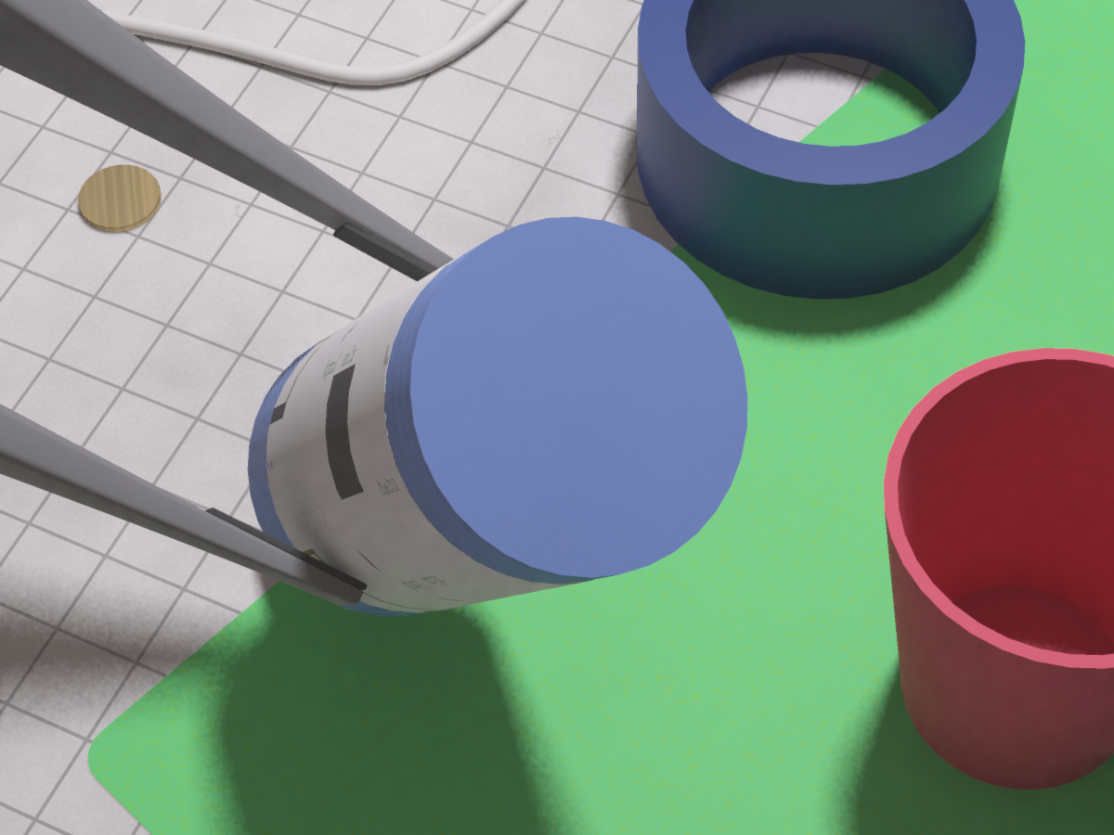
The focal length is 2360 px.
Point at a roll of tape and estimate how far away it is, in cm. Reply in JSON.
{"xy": [819, 193], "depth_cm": 59.3}
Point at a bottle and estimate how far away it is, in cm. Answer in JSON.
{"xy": [508, 423], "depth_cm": 41.9}
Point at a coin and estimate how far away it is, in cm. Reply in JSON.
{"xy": [119, 198], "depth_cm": 65.2}
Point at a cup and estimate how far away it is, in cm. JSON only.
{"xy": [1011, 562], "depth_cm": 56.8}
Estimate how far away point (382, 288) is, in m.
0.64
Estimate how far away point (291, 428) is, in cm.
48.6
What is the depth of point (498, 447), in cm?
41.8
